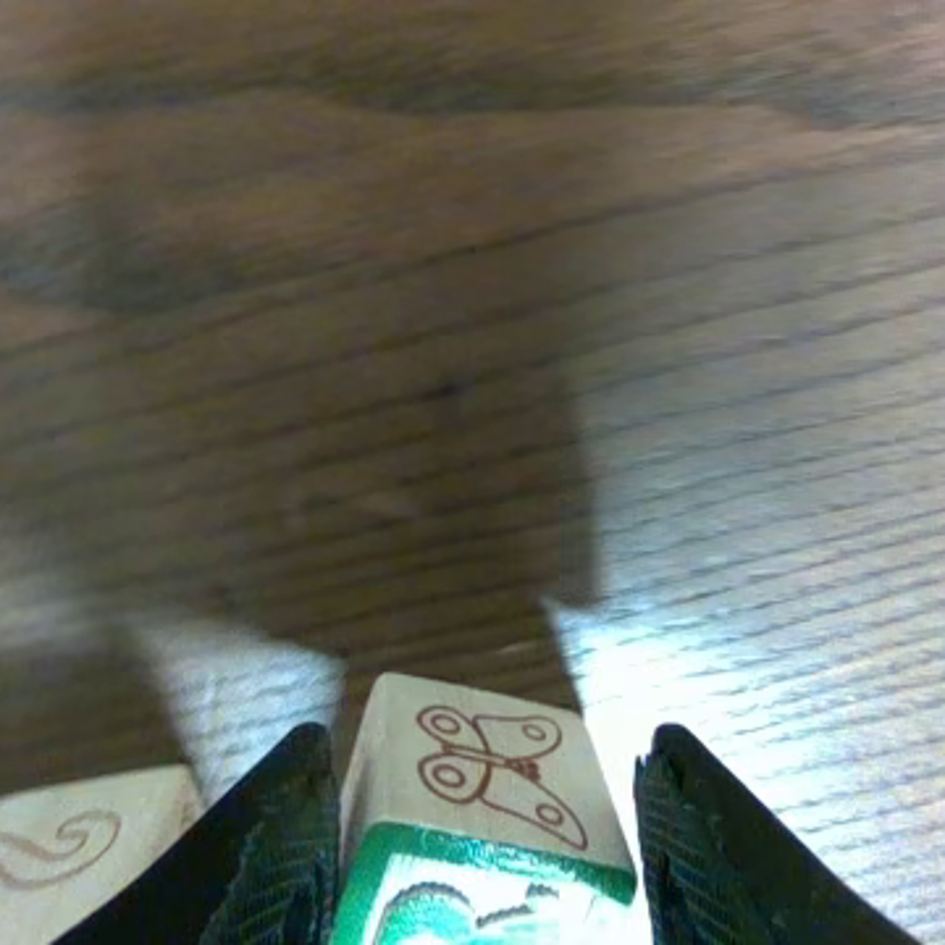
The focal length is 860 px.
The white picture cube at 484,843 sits eight centimetres from the camera.
